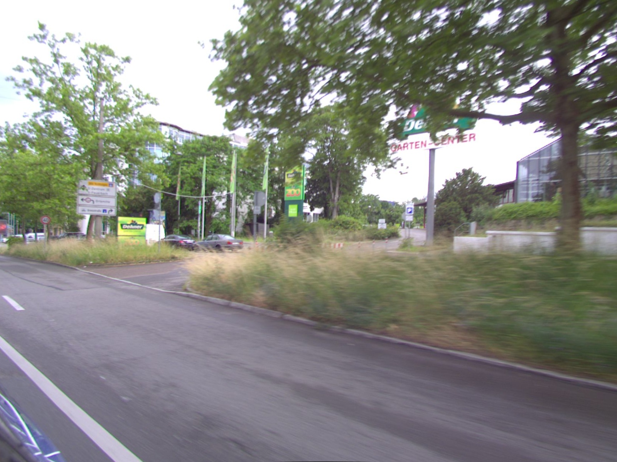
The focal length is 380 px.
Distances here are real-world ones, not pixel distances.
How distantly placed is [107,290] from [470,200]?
92.4 feet

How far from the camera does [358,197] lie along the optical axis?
7755cm

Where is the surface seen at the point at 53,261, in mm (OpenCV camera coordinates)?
(-15830, 1836, 24683)

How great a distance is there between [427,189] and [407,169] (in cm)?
1850

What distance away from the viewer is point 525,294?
571 centimetres

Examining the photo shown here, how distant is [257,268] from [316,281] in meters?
2.90

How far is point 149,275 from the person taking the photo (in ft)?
52.6

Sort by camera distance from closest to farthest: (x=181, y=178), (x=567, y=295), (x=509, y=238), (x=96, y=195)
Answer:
(x=567, y=295) → (x=509, y=238) → (x=96, y=195) → (x=181, y=178)

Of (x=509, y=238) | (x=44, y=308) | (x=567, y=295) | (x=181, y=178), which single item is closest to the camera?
(x=567, y=295)

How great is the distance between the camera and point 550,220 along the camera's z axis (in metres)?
21.2

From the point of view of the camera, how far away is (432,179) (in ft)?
90.9

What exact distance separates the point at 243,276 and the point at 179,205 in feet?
128

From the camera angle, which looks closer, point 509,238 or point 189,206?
point 509,238

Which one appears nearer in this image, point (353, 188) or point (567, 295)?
point (567, 295)

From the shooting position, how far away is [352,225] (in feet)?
131

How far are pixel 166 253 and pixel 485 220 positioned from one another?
19.2m

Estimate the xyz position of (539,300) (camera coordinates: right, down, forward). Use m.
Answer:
(3.60, 1.06, 5.82)

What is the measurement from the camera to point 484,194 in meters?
32.0

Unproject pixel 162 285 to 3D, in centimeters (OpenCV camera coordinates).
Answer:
(-473, 174, 1277)

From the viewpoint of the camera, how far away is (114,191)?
2405cm

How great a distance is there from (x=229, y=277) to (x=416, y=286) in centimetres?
506

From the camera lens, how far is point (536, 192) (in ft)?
77.9

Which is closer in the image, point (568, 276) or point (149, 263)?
point (568, 276)
